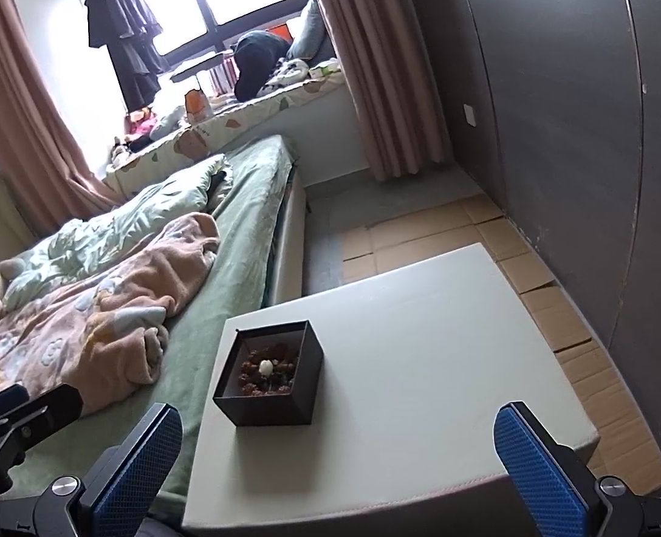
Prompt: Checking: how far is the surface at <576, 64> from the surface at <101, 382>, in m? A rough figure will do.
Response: 1.06

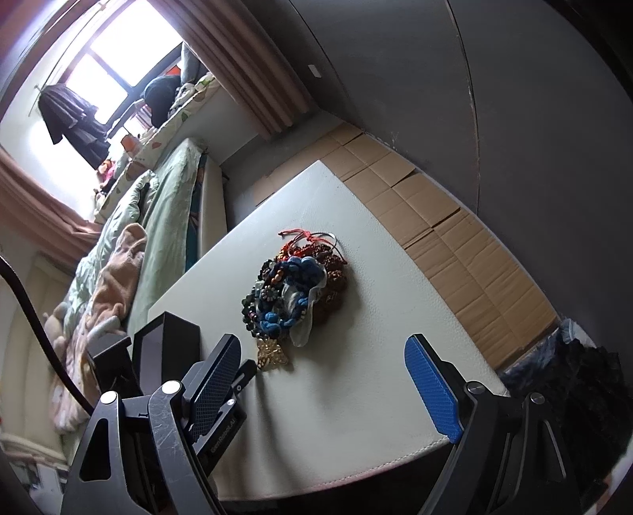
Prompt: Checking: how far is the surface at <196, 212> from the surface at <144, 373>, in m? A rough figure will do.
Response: 0.79

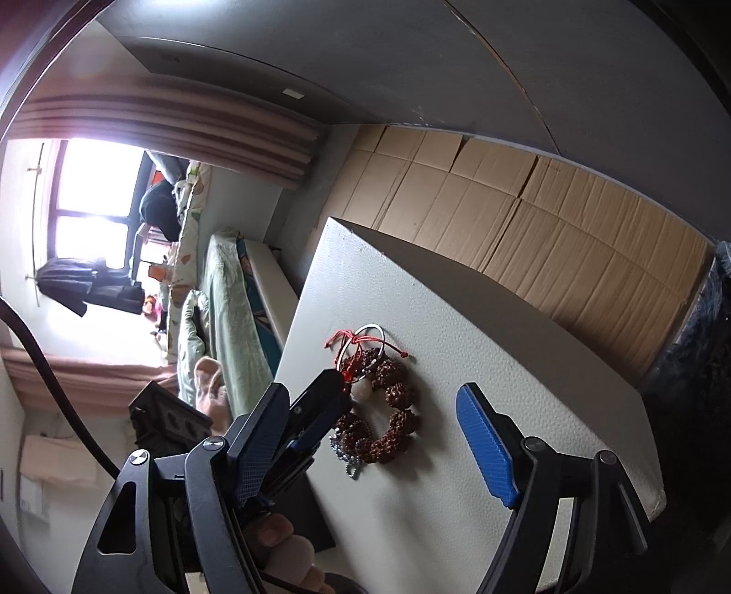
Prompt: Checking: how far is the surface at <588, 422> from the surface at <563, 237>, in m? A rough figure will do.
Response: 0.51

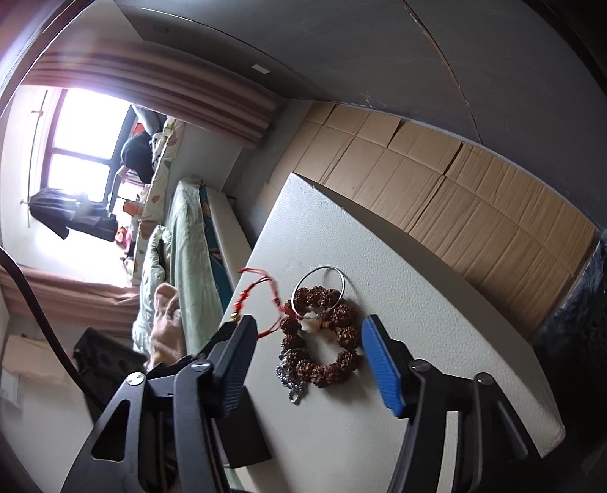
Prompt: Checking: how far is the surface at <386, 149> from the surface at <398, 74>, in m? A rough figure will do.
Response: 0.30

